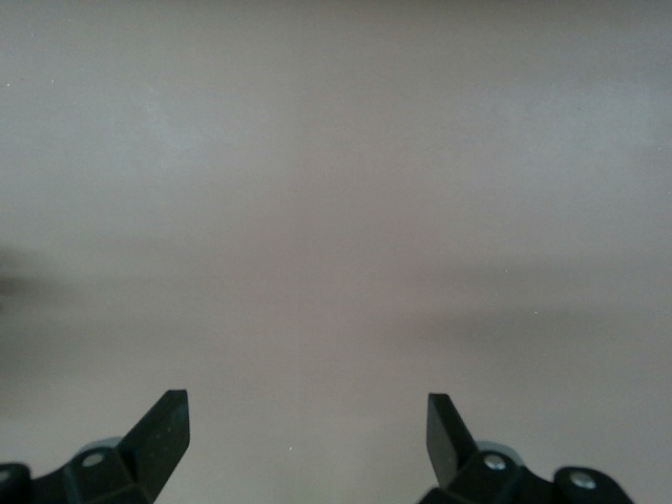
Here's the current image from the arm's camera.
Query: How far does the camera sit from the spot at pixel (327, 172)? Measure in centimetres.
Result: About 56cm
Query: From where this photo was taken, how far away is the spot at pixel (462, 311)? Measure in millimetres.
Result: About 598mm
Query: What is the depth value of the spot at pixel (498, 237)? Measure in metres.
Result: About 0.58m
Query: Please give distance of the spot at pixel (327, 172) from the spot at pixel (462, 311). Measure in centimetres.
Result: About 28cm
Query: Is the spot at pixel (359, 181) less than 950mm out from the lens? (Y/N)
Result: Y
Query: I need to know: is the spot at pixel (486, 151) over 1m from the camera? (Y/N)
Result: N
